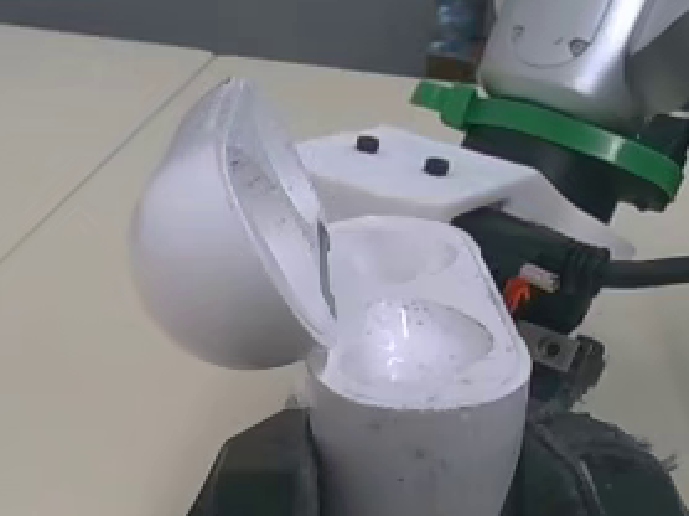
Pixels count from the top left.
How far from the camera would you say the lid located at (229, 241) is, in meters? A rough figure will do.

0.09 m

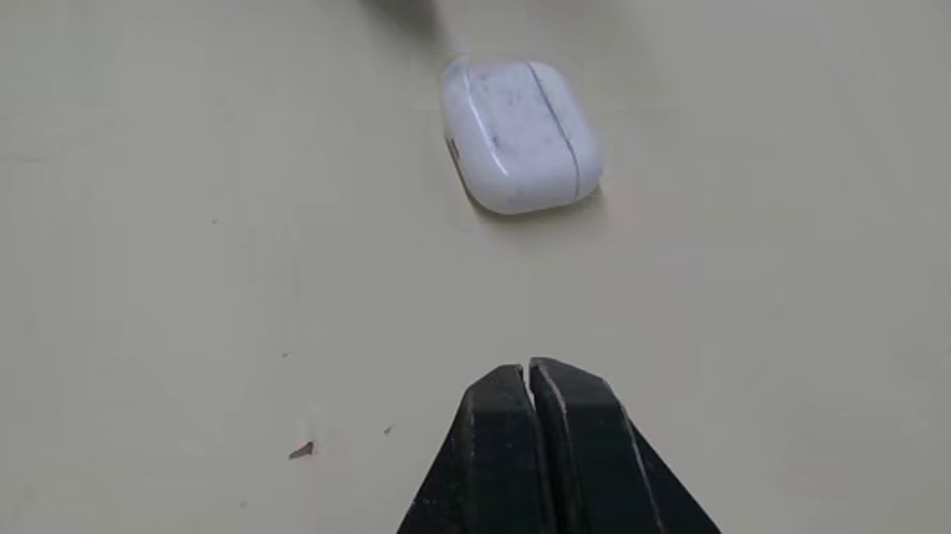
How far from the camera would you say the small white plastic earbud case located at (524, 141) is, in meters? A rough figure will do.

0.21 m

